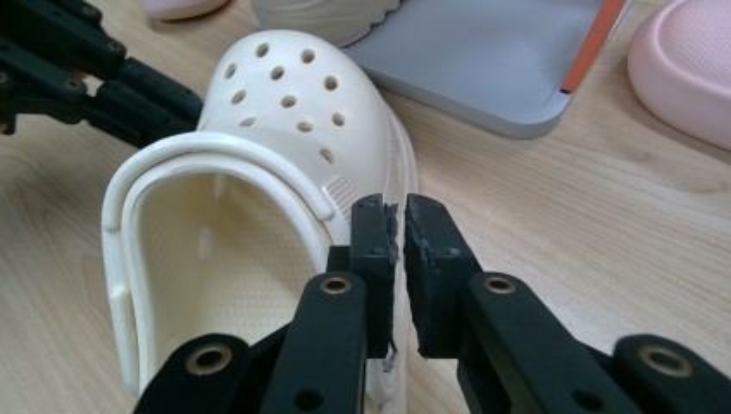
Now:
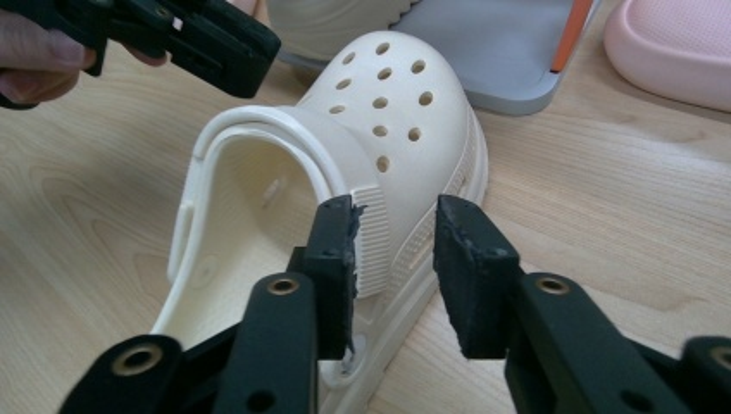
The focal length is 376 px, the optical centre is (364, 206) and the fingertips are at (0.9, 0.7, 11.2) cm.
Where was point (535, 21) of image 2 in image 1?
[552, 25]
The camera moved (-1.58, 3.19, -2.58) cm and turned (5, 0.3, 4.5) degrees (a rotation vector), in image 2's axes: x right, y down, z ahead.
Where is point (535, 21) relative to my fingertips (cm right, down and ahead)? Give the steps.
In image 1: (552, 25)
Lens distortion: small
With the camera's turn undone = (552, 25) rotated by (-5, -0.3, -4.5) degrees = (530, 51)
Disparity in y = 51 - 21 = 30 px
Pixels from centre = 51 - 206 = -155 px
Depth = (focal length * move down - pixels from centre * move ahead) / disparity = (376 * 3.19 - (-155) * (-2.58)) / 30 = (1199.44 - 399.9) / 30 = 799.54 / 30 = 26.7 cm
Right of the camera ~ 12.2 cm
Down from the camera ~ -13.3 cm
From the fingertips = (right, down, depth) - fingertips = (12.2, -13.3, 26.7) - (0.9, 0.7, 11.2) = (11.3, -14.0, 15.5) cm
Between the fingers? no
